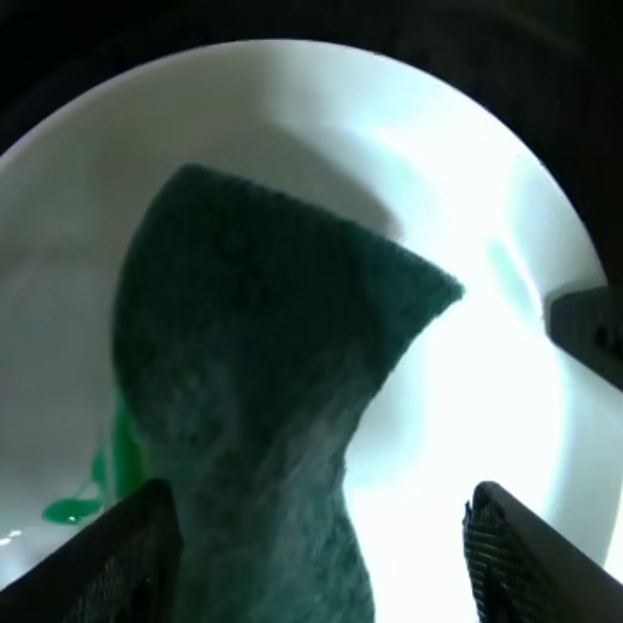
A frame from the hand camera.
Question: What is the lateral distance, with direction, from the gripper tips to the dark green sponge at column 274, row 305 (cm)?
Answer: For the dark green sponge at column 274, row 305: 1.2 centimetres left.

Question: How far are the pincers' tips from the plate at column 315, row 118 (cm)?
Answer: It's 9.9 centimetres.

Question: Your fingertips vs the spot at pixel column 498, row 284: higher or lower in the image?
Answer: In the image, the fingertips appear lower than the spot at pixel column 498, row 284.

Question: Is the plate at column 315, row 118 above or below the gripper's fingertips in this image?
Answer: In the image, the plate at column 315, row 118 is above the gripper's fingertips.

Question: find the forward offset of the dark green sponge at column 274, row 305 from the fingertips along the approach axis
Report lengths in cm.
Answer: About 6.4 centimetres.

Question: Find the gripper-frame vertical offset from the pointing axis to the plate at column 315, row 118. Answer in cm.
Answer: The up/down move of the end effector in its own frame that lines it up with the plate at column 315, row 118 is 5.3 centimetres up.

